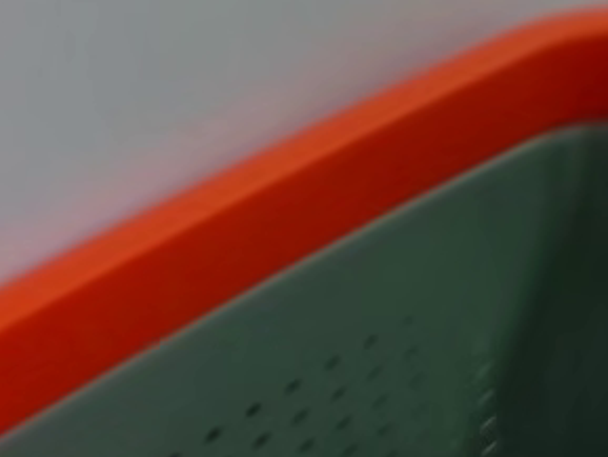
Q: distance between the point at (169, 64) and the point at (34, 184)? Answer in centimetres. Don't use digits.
Three centimetres.
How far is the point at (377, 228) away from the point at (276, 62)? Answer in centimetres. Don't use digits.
Four centimetres.
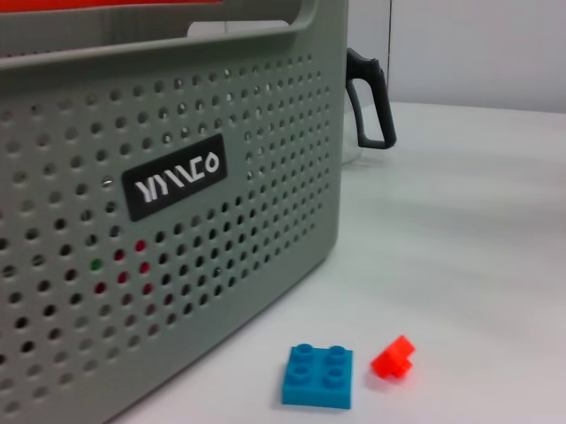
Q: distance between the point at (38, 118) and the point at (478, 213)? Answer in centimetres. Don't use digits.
Thirty-seven centimetres.
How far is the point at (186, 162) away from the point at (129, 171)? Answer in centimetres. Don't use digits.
Three centimetres.
